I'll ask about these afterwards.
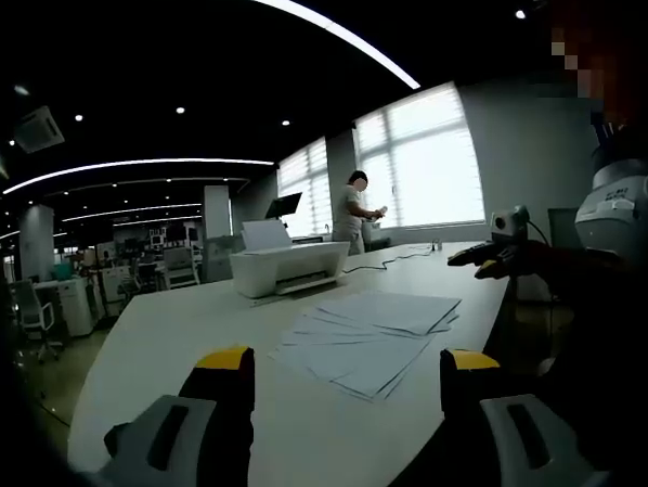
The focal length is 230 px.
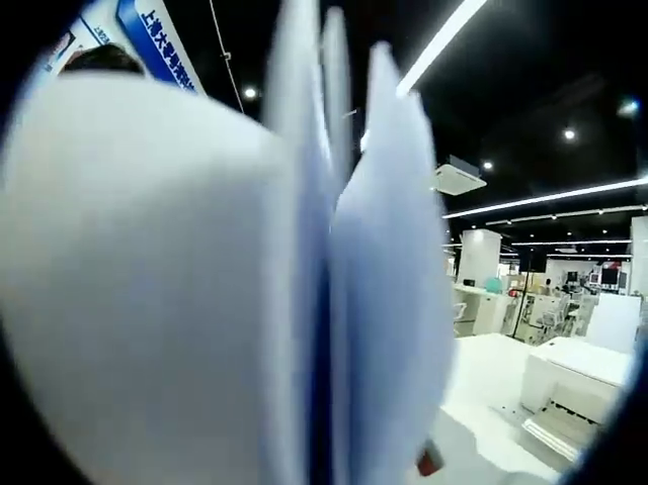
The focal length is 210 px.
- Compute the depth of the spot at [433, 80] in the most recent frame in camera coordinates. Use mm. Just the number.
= 1463
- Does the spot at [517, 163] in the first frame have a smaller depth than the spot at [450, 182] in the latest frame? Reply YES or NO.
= YES
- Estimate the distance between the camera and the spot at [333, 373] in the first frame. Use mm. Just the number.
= 268
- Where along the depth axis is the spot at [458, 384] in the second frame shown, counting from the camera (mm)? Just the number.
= 376
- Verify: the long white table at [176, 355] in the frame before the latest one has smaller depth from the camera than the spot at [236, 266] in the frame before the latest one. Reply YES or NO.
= YES
